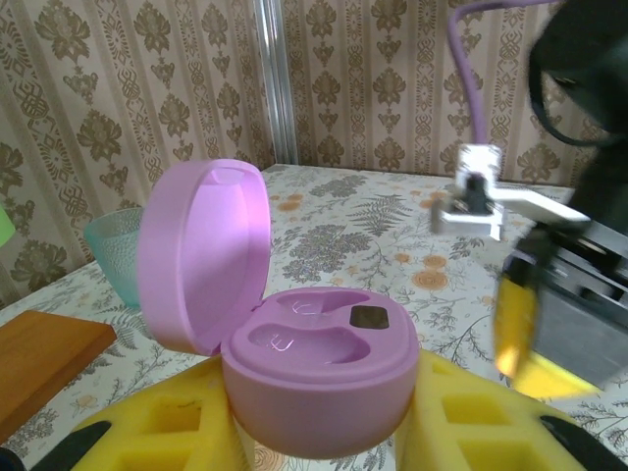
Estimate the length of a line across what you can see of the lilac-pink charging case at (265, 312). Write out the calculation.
Actual size ≈ 5.8 cm
Endpoints: (148, 202), (392, 433)
Size in the image = √((392 − 148)² + (433 − 202)²) = 336 px
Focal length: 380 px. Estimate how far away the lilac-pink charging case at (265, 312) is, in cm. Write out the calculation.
Distance from the camera = focal length × actual size / size in the image = 380 × 5.8 / 336 = 6.6 cm
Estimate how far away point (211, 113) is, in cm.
72.8
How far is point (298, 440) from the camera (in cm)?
6.4
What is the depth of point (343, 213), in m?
0.615
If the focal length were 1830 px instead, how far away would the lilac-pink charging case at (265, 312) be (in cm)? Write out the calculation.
Distance from the camera = focal length × actual size / size in the image = 1830 × 5.8 / 336 = 31.6 cm
